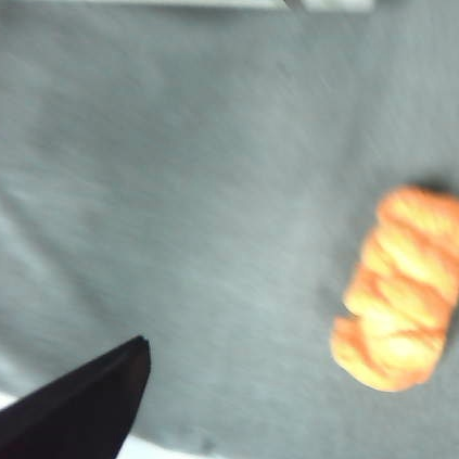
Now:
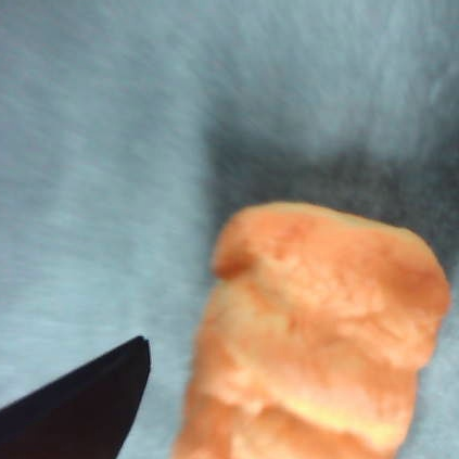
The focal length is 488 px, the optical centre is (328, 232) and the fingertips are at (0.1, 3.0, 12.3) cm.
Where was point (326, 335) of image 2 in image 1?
[425, 241]
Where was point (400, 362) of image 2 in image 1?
[457, 255]
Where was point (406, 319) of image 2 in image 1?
out of view
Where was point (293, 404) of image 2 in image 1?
[408, 270]
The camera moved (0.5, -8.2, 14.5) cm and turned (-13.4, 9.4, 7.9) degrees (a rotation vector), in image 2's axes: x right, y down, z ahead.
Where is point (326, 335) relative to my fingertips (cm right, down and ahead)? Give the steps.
In image 1: (425, 241)
Lens distortion: small
Without the rotation = (425, 241) rotated by (13.4, -9.4, -7.9) degrees = (337, 118)
Shift in y = 118 - 335 = -217 px
Pixels from centre = 118 - 232 = -114 px
Depth = (focal length * move down - pixels from centre * move ahead) / shift = (488 * (-8.2) - (-114) * 14.5) / (-217) = (-4001.6 - (-1653)) / (-217) = -2348.6 / (-217) = 10.8 cm
Right of the camera = (x - centre x) * depth / focal length = (326 - 328) * 10.8 / 488 = 0.0 cm
Down from the camera = (y - centre y) * depth / focal length = (335 - 232) * 10.8 / 488 = 2.3 cm
Offset = (right, down, depth) - fingertips = (0.0, 2.3, 10.8) - (0.1, 3.0, 12.3) = (-0.1, -0.7, -1.5) cm
Is that point where the fingertips would close? maybe
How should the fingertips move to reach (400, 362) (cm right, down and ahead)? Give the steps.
In image 1: (457, 255)
Lens distortion: small
Without the rotation = (457, 255) rotated by (13.4, -9.4, -7.9) degrees = (370, 128)
Shift in y = 128 - 362 = -234 px
Pixels from centre = 128 - 232 = -104 px
Depth = (focal length * move down - pixels from centre * move ahead) / shift = (488 * (-8.2) - (-104) * 14.5) / (-234) = (-4001.6 - (-1508)) / (-234) = -2493.6 / (-234) = 10.7 cm
Right of the camera = (x - centre x) * depth / focal length = (400 - 328) * 10.7 / 488 = 1.6 cm
Down from the camera = (y - centre y) * depth / focal length = (362 - 232) * 10.7 / 488 = 2.9 cm
Offset = (right, down, depth) - fingertips = (1.6, 2.9, 10.7) - (0.1, 3.0, 12.3) = (1.5, -0.1, -1.6) cm
Is that point where the fingertips would close? yes
